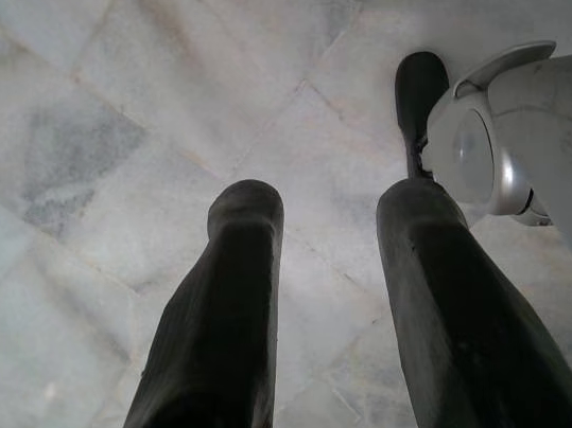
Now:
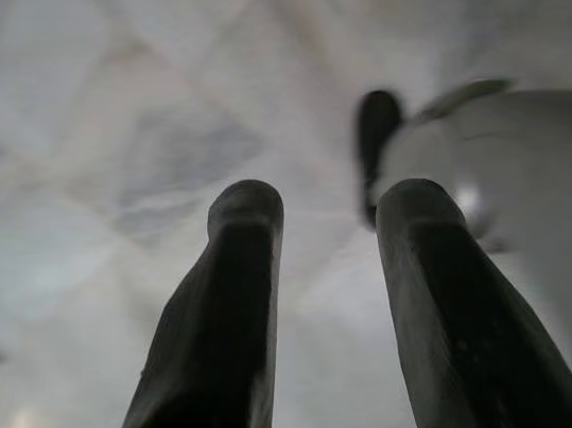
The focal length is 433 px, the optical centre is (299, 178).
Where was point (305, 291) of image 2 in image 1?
hidden
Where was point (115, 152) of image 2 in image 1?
[13, 150]
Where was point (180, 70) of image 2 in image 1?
[60, 68]
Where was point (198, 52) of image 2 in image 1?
[73, 50]
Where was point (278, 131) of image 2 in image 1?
[157, 121]
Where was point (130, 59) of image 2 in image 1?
[12, 61]
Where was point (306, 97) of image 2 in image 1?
[178, 86]
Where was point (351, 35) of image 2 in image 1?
[213, 22]
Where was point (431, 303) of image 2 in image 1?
on the gripper
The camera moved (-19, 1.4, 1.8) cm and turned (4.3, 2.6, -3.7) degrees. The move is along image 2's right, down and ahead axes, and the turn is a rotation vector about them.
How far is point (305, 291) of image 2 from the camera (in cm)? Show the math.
Same point in image 1: hidden, so can't triangulate
Estimated depth ≈ 60.6 cm
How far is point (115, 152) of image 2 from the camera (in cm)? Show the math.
Same point in image 1: (13, 150)
Lens distortion: small
Without the rotation = (13, 150) rotated by (-4.3, -2.6, 3.7) degrees = (-14, 163)
Disparity in x = -14 − 115 = -129 px
Pixels from centre = -14 − 299 = -313 px
Depth = (focal length × move right − pixels from centre × move ahead) ÷ disparity = (433 × (-19) − (-313) × 1.8) ÷ (-129) = (-8227 − (-563.4)) ÷ (-129) = -7663.6 ÷ (-129) = 59.4 cm
